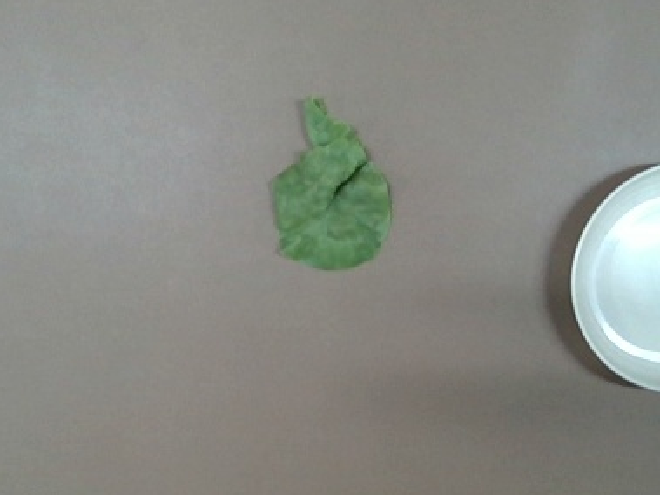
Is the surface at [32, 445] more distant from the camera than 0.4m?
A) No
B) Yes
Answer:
B
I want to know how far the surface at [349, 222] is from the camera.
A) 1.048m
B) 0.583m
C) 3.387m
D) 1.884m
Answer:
B
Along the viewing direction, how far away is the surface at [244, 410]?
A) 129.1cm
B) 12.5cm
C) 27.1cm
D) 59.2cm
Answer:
D
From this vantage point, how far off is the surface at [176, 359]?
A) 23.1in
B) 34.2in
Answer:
A
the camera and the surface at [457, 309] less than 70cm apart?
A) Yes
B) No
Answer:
A
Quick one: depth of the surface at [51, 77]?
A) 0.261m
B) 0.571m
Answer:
B
